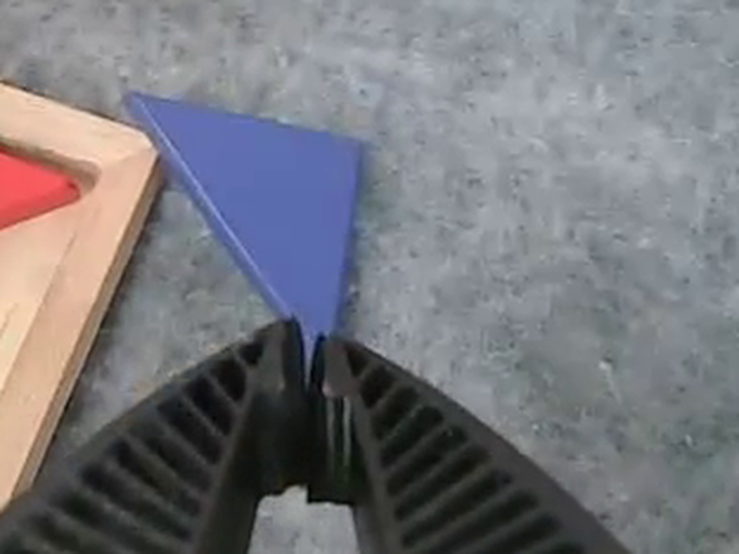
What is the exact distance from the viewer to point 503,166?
0.743 ft

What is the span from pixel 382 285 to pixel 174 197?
0.047 meters

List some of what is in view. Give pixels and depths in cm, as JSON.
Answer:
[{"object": "dark blue triangle", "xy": [271, 195], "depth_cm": 21.3}]

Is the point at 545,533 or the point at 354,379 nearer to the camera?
the point at 545,533

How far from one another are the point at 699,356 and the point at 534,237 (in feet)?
0.131

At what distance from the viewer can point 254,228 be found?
0.692 feet

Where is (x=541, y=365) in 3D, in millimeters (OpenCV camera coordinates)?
(34, 17, 216)

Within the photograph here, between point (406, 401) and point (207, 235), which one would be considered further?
point (207, 235)

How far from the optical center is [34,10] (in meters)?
0.232

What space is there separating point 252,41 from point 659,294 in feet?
0.333

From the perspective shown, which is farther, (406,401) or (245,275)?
(245,275)

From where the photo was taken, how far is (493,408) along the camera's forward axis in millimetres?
213

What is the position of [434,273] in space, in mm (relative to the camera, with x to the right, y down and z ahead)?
(13, -1, 220)

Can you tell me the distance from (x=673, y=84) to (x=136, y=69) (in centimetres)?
11.7

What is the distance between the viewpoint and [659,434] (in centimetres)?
21.3

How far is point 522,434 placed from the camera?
212 mm

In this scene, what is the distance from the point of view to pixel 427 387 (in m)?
0.121

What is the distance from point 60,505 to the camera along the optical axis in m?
0.100
